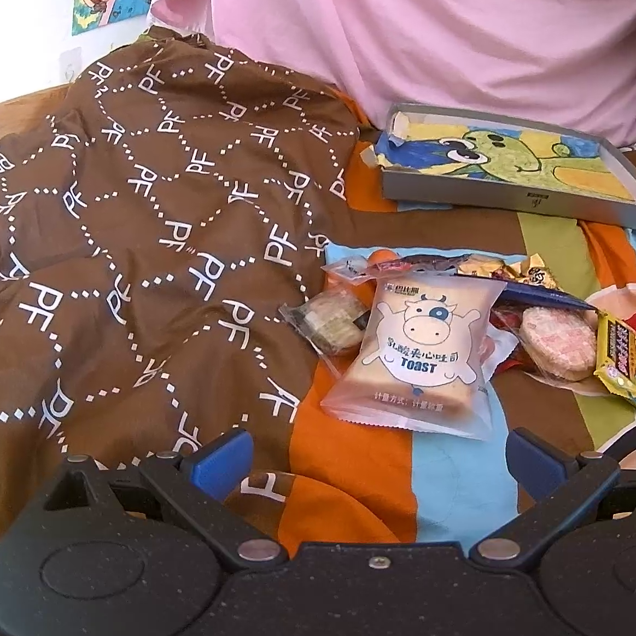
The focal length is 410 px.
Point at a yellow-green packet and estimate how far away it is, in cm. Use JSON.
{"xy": [619, 370], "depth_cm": 26.9}
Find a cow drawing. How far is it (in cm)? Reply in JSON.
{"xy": [425, 345], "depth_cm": 26.7}
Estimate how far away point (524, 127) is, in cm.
56.8
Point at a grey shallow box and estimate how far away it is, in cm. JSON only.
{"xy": [489, 147], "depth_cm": 53.8}
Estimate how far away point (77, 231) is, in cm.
26.0
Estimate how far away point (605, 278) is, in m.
0.373
